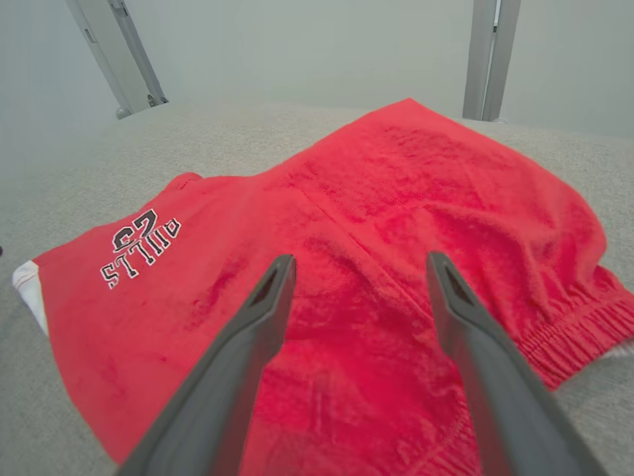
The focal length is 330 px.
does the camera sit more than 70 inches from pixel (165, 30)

No.

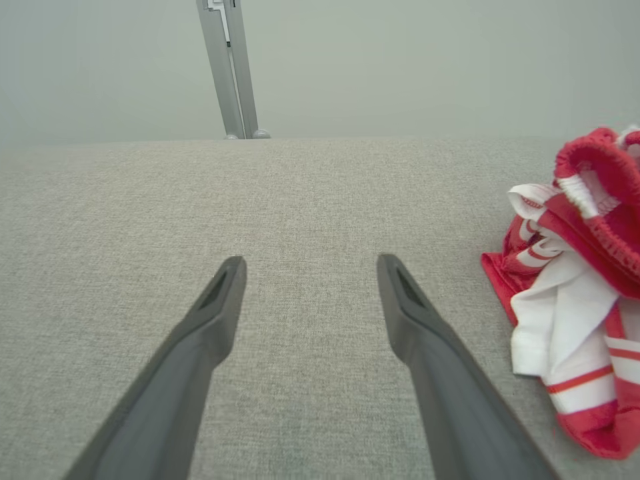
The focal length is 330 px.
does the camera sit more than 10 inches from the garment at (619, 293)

No.

